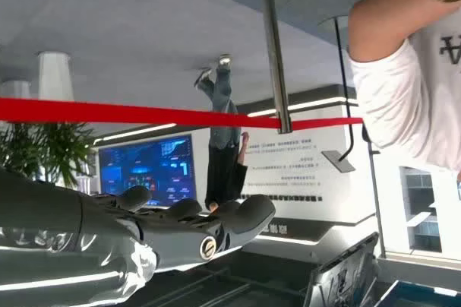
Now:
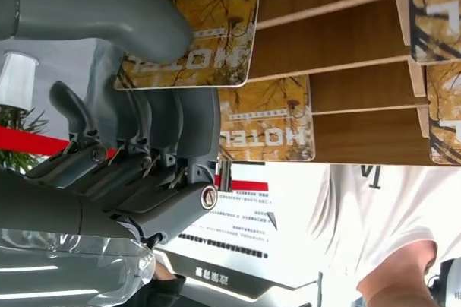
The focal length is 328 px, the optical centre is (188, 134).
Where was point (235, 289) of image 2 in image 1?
[296, 235]
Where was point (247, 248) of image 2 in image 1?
[300, 195]
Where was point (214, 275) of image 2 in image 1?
[272, 227]
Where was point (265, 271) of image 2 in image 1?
[322, 213]
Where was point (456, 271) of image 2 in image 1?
out of view
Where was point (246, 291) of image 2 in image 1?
[307, 235]
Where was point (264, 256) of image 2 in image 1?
[318, 199]
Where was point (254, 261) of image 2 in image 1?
[310, 206]
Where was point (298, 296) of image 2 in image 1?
[361, 230]
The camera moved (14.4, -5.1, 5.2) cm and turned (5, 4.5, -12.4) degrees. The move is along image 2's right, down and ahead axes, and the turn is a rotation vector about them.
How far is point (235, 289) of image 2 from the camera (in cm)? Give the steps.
In image 1: (296, 235)
Lens distortion: small
Corrected for the turn = (296, 235) rotated by (-5, -4.5, 12.4) degrees = (244, 283)
Shift in x = 244 - 235 = 9 px, too small to triangulate
Depth by eye ~ 475.8 cm
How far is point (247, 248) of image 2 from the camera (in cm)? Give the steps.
In image 1: (300, 195)
Lens distortion: small
Corrected for the turn = (300, 195) rotated by (-5, -4.5, 12.4) degrees = (256, 243)
Shift in x = 256 - 247 = 9 px, too small to triangulate
Depth by eye ~ 483.9 cm
